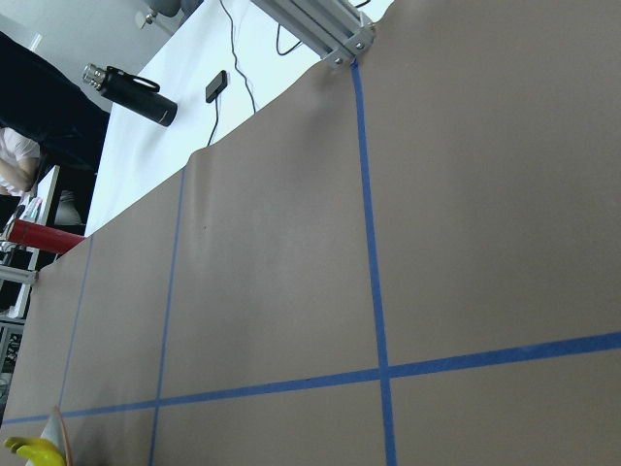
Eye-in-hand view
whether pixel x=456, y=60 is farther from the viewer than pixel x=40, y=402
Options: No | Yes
No
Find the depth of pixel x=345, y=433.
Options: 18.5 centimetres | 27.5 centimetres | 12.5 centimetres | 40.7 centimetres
40.7 centimetres
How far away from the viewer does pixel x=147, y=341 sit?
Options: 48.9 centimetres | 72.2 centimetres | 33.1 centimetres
72.2 centimetres
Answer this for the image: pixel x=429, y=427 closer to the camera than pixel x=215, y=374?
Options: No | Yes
Yes
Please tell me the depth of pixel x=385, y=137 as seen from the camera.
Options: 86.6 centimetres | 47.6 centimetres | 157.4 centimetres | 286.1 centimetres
47.6 centimetres
